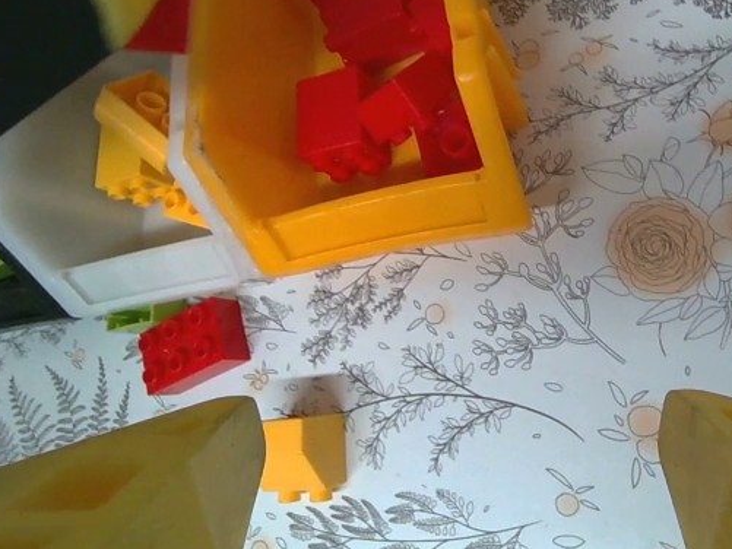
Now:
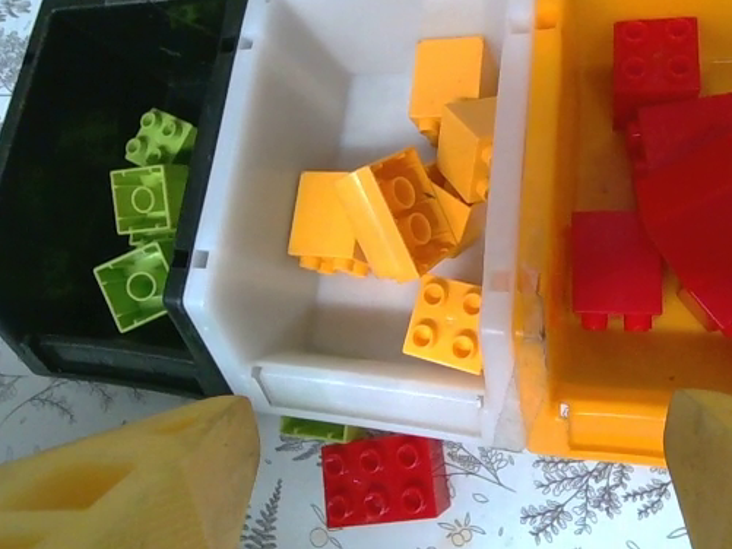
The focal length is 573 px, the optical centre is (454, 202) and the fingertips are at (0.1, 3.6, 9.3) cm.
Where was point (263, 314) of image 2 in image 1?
[72, 233]
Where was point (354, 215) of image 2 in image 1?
[120, 134]
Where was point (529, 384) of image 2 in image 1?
[219, 200]
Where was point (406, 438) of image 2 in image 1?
[198, 305]
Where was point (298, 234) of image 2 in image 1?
[102, 172]
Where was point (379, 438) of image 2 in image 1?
[179, 313]
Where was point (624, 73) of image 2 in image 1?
out of view
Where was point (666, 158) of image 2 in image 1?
[345, 20]
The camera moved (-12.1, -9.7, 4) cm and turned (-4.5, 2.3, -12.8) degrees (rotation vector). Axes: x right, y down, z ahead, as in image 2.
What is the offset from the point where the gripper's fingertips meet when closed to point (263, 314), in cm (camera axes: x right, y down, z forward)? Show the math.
In image 1: (72, 233)
Lens distortion: small
Without the rotation = (72, 233) rotated by (4.5, -2.3, 12.8) degrees = (44, 98)
Disparity in x = 44 − 263 = -219 px
Pixels from centre = 44 − 454 = -410 px
Depth = (focal length × move right − pixels from centre × move ahead) / disparity = (573 × (-12.1) − (-410) × 4) / (-219) = (-6933.3 − (-1640)) / (-219) = -5293.3 / (-219) = 24.2 cm
Right of the camera = (x − centre x) × depth / focal length = (263 − 454) × 24.2 / 573 = -8.1 cm
Down from the camera = (y − centre y) × depth / focal length = (314 − 202) × 24.2 / 573 = 4.7 cm
From the fingertips = (right, down, depth) − fingertips = (-8.1, 4.7, 24.2) − (0.1, 3.6, 9.3) = (-8.2, 1.1, 14.9) cm
If I closed now, would that point be between the fingertips? no
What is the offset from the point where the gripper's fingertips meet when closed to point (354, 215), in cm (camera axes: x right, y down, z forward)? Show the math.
In image 1: (120, 134)
Lens distortion: small
Without the rotation = (120, 134) rotated by (4.5, -2.3, 12.8) degrees = (112, 7)
Disparity in x = 112 − 354 = -242 px
Pixels from centre = 112 − 454 = -342 px
Depth = (focal length × move right − pixels from centre × move ahead) / disparity = (573 × (-12.1) − (-342) × 4) / (-242) = (-6933.3 − (-1368)) / (-242) = -5565.3 / (-242) = 23.0 cm
Right of the camera = (x − centre x) × depth / focal length = (354 − 454) × 23.0 / 573 = -4.0 cm
Down from the camera = (y − centre y) × depth / focal length = (215 − 202) × 23.0 / 573 = 0.5 cm
From the fingertips = (right, down, depth) − fingertips = (-4.0, 0.5, 23.0) − (0.1, 3.6, 9.3) = (-4.1, -3.1, 13.7) cm
If I closed now, would that point be between the fingertips? no
